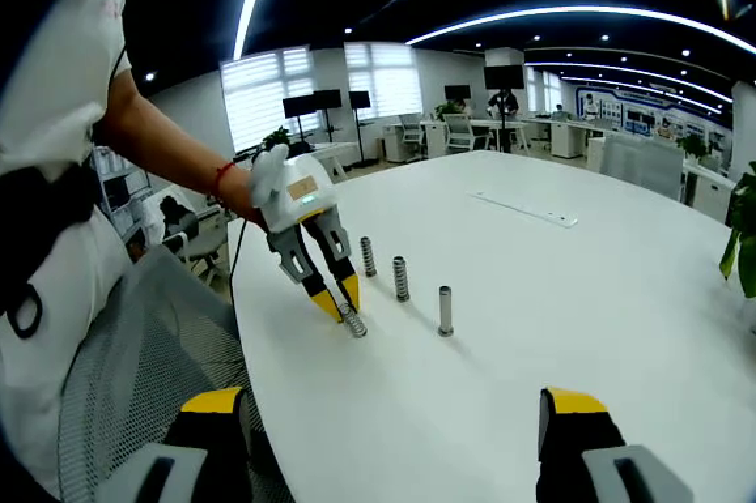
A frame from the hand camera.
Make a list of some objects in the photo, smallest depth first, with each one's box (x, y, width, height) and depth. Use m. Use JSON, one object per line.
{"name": "silver metal cylinder", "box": [438, 286, 16, 51], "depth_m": 0.283}
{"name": "silver metal cylinder", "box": [392, 256, 17, 46], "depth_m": 0.333}
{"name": "silver metal cylinder", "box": [360, 236, 17, 41], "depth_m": 0.405}
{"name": "green potted plant", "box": [262, 127, 27, 23], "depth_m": 2.756}
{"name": "black monitor", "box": [484, 65, 40, 25], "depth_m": 2.841}
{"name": "gray mesh chair", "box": [443, 114, 46, 38], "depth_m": 3.486}
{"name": "black monitor", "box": [283, 94, 35, 24], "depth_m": 3.745}
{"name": "white cabinet", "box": [425, 122, 22, 36], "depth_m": 3.768}
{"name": "green potted plant", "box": [436, 101, 27, 21], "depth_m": 3.819}
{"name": "black monitor", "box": [314, 90, 27, 20], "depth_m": 3.942}
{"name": "black monitor", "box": [349, 91, 22, 19], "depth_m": 4.296}
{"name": "black monitor", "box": [445, 85, 26, 16], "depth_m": 5.090}

